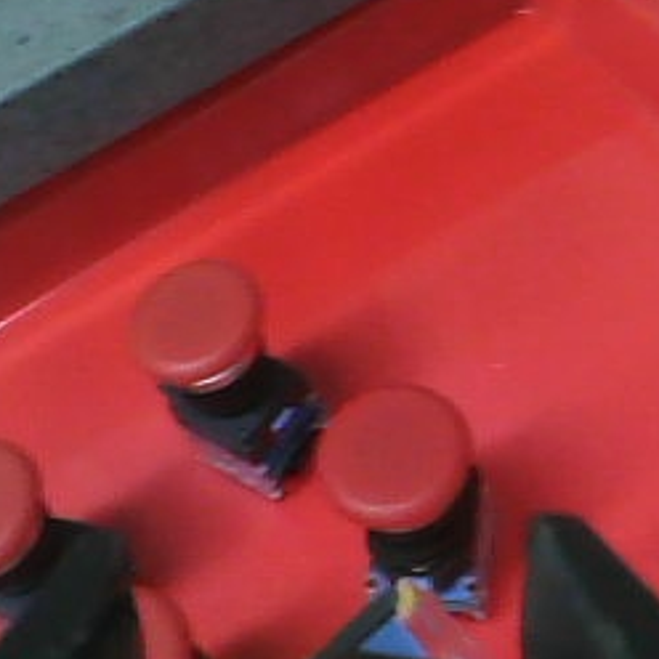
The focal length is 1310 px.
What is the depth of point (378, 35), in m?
0.461
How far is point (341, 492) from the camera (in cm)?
31.2
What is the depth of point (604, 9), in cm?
45.9
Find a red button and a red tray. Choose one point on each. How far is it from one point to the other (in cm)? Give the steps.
Red button: at (394, 461), depth ≈ 31.3 cm
Red tray: at (519, 192), depth ≈ 44.5 cm
Difference in the image plane ≈ 8.8 cm
Depth difference = 44.5 − 31.3 = 13.2 cm
Total distance = √(difference in the image plane² + depth difference²) = √(8.8² + 13.2²) = 15.9 cm
